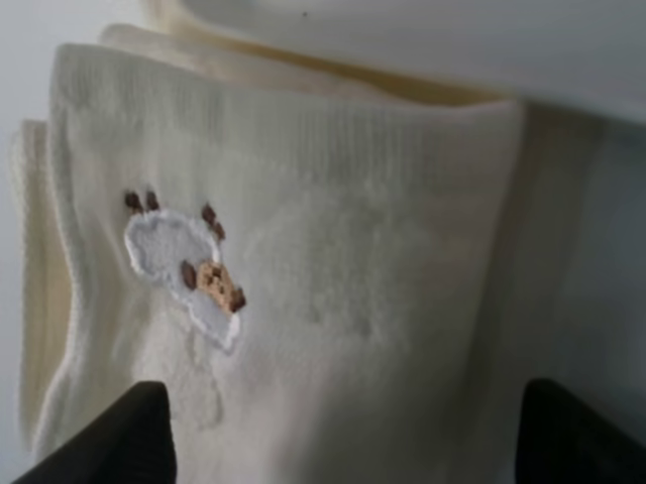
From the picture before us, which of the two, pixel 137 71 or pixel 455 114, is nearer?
pixel 455 114

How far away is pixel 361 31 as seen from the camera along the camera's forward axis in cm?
12.4

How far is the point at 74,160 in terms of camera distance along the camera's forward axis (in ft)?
0.47

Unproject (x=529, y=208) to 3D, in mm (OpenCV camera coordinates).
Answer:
(36, -7, 107)

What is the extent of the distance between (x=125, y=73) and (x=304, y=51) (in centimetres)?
3.9

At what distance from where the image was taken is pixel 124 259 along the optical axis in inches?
5.80

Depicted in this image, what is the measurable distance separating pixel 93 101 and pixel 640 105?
10.9 centimetres

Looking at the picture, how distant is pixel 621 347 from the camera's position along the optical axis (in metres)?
0.10

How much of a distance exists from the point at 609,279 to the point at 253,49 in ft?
0.31

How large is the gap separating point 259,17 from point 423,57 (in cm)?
4.8

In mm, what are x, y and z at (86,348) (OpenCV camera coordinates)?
(-59, 26, 154)

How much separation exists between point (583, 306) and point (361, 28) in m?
0.07

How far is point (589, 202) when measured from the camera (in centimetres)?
10.0

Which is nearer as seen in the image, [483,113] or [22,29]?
[483,113]

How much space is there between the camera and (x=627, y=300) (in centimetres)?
9.9

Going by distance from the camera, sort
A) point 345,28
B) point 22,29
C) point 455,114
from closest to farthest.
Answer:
1. point 455,114
2. point 345,28
3. point 22,29

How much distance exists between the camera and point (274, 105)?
109 mm

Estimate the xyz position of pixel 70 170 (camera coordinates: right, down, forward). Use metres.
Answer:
(-0.059, -0.018, 0.144)

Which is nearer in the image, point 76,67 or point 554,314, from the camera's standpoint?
point 554,314

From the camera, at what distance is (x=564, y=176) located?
0.334 feet

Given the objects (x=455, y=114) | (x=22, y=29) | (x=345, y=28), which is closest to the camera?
(x=455, y=114)

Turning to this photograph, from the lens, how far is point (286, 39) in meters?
0.14
